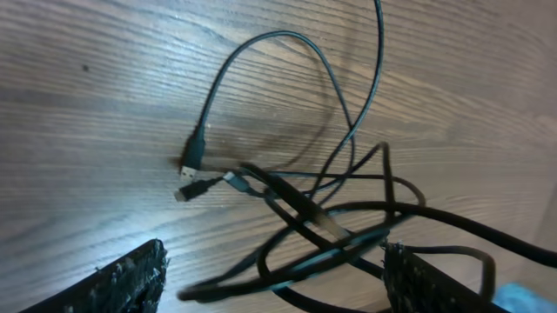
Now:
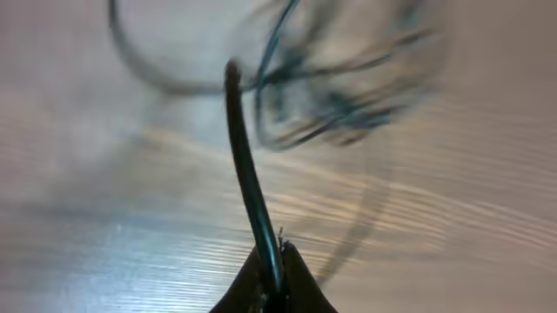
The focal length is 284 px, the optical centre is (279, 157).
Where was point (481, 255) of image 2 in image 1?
[471, 143]
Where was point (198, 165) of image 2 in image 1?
[271, 64]
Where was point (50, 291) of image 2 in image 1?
[158, 187]
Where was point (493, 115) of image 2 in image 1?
[489, 18]
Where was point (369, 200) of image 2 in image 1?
[398, 96]
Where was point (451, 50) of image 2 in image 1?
out of view
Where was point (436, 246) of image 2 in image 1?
[442, 136]
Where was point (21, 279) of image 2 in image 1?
[134, 176]
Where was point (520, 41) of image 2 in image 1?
out of view
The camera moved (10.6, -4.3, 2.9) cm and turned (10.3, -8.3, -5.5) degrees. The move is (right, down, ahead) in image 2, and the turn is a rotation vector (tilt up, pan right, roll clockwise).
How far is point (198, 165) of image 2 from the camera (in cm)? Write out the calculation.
In image 1: (271, 64)
Lens distortion: small
Without the rotation = (271, 64) rotated by (-10.3, 8.3, 5.5) degrees = (318, 119)
Shift in x = 318 − 198 = 120 px
Pixels from centre = 318 − 279 = 39 px
Depth = (focal length × move right − pixels from centre × move ahead) ÷ shift = (284 × 10.6 − 39 × 2.9) ÷ 120 = (3010.4 − 113.1) ÷ 120 = 2897.3 ÷ 120 = 24.1 cm
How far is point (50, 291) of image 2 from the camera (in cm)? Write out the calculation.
In image 1: (158, 187)
Lens distortion: small
Without the rotation = (158, 187) rotated by (-10.3, 8.3, 5.5) degrees = (197, 228)
Shift in x = 197 − 50 = 147 px
Pixels from centre = 197 − 279 = -82 px
Depth = (focal length × move right − pixels from centre × move ahead) ÷ shift = (284 × 10.6 − (-82) × 2.9) ÷ 147 = (3010.4 − (-237.8)) ÷ 147 = 3248.2 ÷ 147 = 22.1 cm
